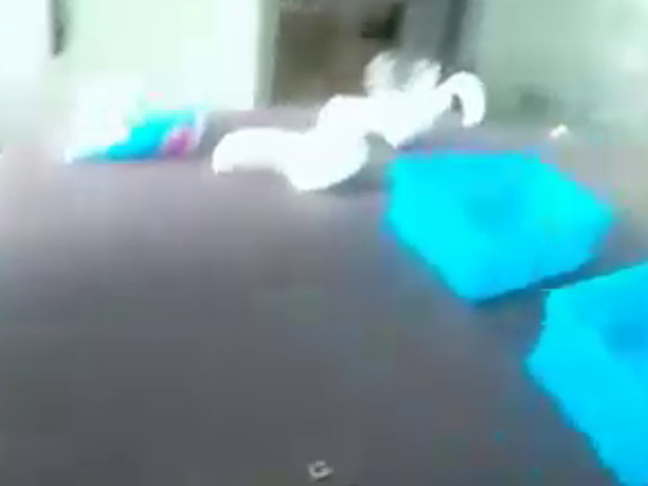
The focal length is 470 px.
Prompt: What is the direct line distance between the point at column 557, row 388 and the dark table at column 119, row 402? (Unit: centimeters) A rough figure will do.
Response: Around 24 centimeters, point to point.

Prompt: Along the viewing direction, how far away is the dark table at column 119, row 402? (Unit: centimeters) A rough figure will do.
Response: The camera is 21 centimeters from the dark table at column 119, row 402.

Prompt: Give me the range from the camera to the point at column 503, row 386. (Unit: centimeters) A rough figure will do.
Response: Close to 25 centimeters.

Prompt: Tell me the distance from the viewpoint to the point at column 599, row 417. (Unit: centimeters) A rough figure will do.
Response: 21 centimeters or so.

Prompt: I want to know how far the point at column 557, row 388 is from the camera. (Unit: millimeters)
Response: The point at column 557, row 388 sits about 241 millimeters away.

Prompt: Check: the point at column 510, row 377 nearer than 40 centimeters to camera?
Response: yes

